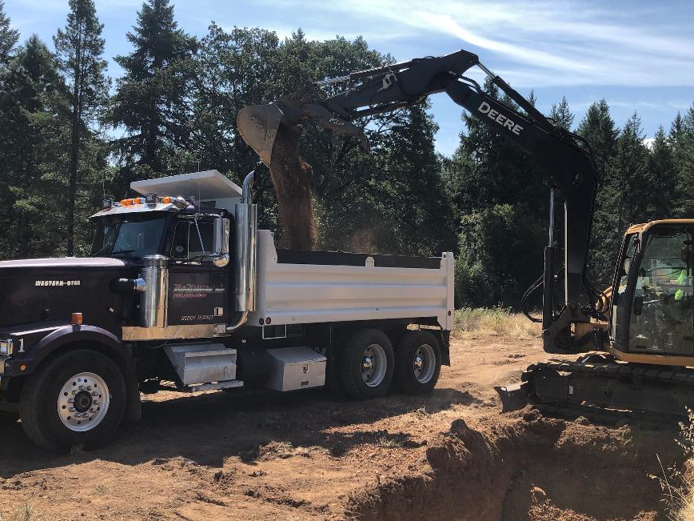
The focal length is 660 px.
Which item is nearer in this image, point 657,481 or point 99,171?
point 657,481

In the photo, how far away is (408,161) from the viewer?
3526 centimetres

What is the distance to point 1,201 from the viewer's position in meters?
31.9

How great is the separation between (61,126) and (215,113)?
823 centimetres

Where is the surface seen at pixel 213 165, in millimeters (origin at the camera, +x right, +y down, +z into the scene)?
(-6889, -4923, 33822)

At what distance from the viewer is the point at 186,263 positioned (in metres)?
8.12

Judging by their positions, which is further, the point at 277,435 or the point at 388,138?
the point at 388,138

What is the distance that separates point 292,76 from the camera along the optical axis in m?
35.5

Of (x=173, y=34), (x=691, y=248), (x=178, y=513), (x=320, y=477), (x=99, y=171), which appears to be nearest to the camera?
(x=178, y=513)

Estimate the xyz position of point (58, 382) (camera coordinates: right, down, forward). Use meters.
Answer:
(-2.89, 1.22, 6.56)

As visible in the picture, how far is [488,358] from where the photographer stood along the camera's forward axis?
14.9 m

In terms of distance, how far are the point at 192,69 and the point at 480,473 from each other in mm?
33297

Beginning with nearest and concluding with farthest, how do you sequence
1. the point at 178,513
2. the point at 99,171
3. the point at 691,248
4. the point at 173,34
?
the point at 178,513 < the point at 691,248 < the point at 99,171 < the point at 173,34

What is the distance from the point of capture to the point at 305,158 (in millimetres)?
32937

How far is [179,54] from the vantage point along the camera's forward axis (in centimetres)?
3777

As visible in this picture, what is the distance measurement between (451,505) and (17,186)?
104 ft

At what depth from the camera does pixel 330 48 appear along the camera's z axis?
1482 inches

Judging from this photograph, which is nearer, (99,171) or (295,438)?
(295,438)

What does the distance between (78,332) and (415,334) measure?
566cm

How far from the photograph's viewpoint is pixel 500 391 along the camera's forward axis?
875cm

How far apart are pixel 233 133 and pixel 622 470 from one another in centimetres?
3068

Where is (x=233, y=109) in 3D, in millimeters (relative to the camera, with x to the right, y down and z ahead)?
(-6230, -8317, 35932)

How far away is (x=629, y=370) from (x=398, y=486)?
3.41 metres
